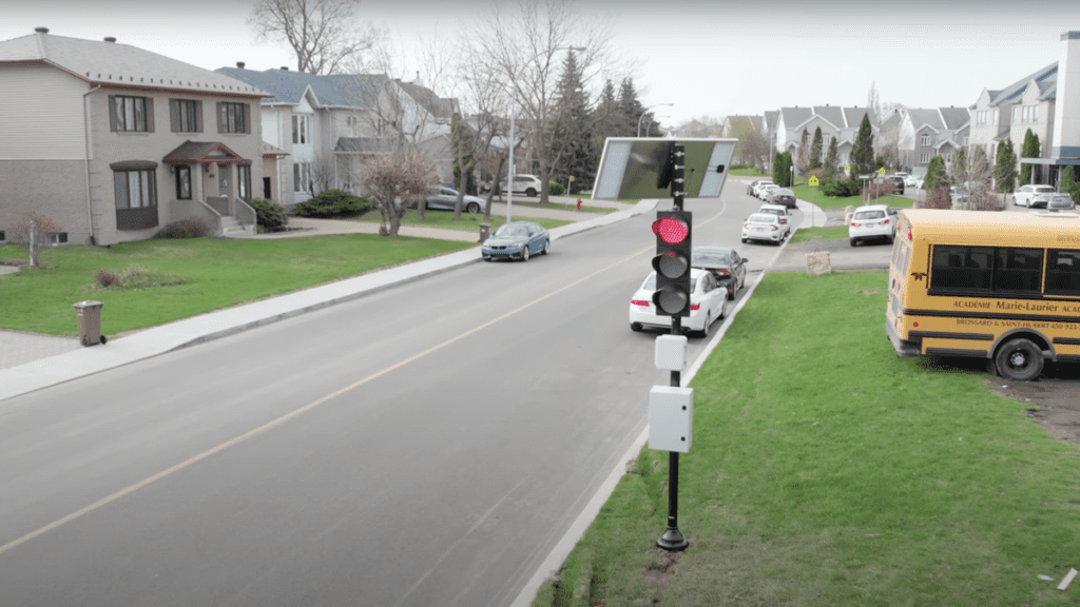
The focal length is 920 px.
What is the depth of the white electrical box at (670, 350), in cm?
833.6
